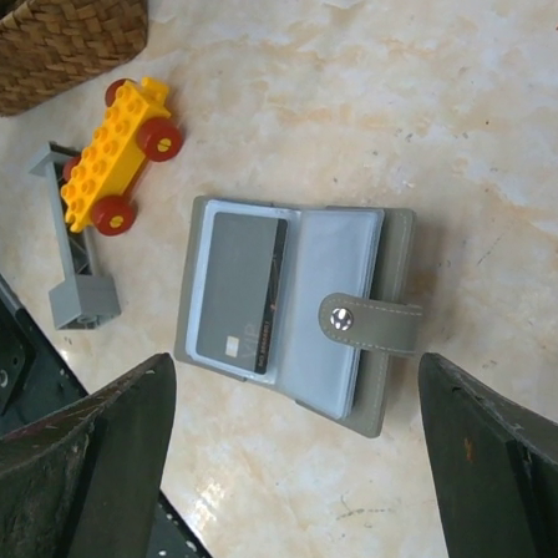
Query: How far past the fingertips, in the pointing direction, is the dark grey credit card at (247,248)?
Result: That'd be 133 millimeters.
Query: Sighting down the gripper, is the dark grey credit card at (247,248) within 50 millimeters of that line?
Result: No.
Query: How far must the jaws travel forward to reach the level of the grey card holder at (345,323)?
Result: Approx. 55 millimeters.
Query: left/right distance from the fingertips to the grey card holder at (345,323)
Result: Looks like 18 millimeters right.
